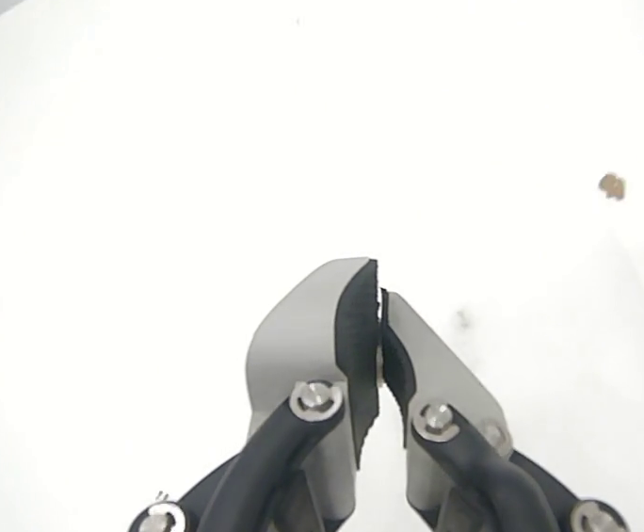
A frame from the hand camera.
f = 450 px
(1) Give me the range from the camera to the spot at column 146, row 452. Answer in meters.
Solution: Roughly 0.217 meters.
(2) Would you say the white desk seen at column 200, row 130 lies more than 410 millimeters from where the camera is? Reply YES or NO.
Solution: NO
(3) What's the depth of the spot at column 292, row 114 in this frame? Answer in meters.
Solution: Around 0.262 meters.
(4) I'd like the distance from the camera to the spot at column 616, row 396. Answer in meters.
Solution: The depth is 0.158 meters.
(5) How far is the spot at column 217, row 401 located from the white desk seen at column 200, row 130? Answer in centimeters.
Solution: Somewhere around 15.7 centimeters.
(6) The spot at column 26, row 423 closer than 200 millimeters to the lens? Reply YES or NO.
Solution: NO
